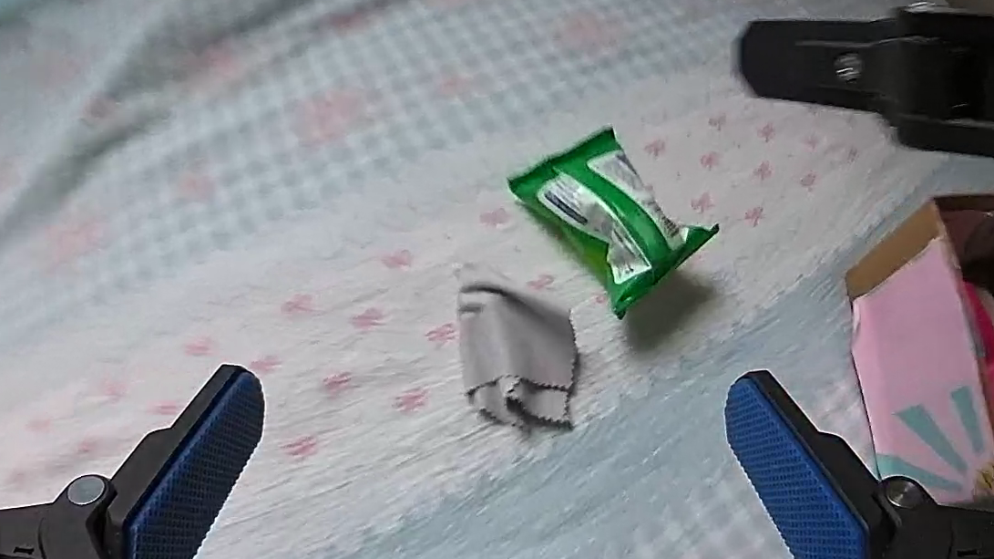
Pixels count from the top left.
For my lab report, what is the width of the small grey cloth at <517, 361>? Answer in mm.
60
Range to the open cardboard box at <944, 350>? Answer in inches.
8.9
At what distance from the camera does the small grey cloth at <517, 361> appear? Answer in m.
0.267
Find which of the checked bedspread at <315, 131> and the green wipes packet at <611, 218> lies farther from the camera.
checked bedspread
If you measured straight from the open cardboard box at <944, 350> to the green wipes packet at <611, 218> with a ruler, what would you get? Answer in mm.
205
